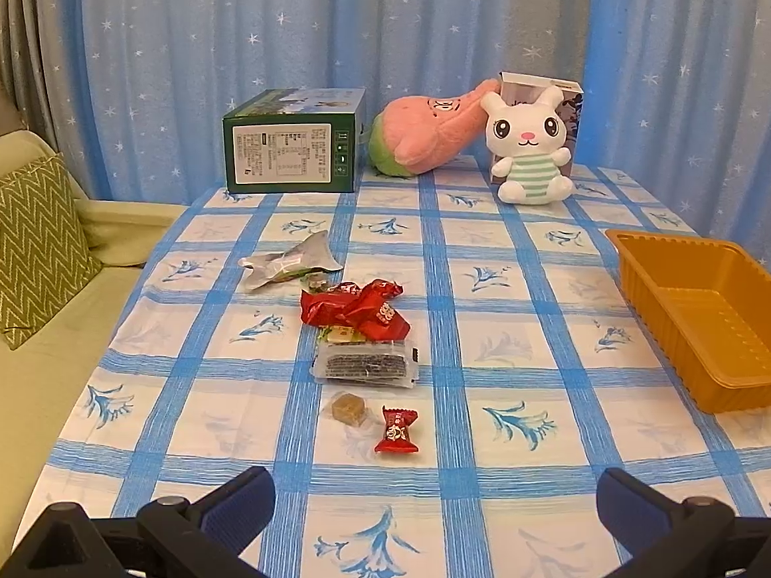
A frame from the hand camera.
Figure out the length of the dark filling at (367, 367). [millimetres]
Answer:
85
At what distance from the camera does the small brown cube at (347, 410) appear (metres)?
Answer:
0.371
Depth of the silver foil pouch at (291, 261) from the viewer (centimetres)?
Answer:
52.0
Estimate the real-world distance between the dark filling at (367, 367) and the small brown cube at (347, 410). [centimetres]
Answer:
4.5
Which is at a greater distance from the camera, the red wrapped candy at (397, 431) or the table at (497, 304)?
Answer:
table
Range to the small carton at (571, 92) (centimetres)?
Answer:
68.7
